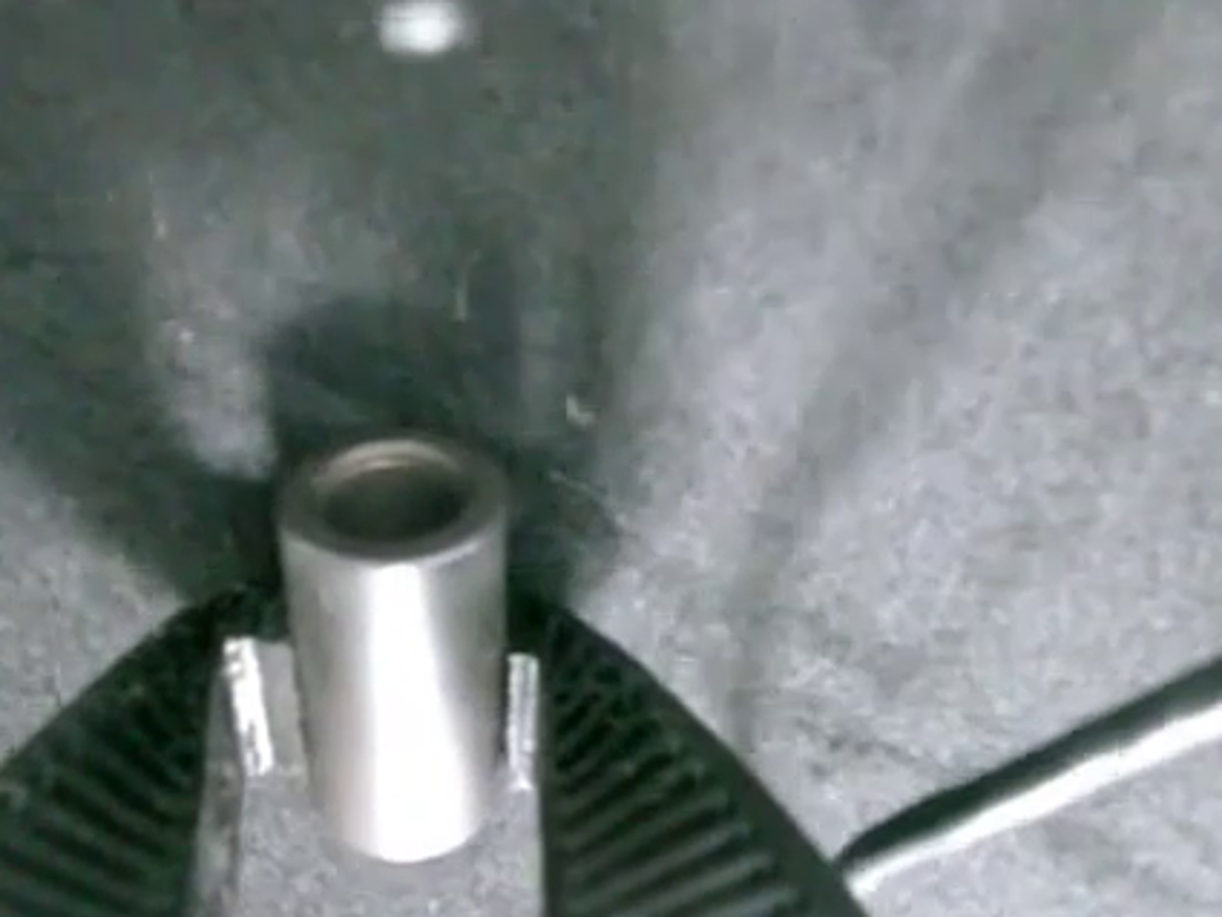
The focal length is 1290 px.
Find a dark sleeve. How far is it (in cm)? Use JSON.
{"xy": [386, 633], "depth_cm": 11.1}
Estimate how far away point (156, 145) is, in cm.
11.0
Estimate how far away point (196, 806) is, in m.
0.098
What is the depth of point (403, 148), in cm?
10.8
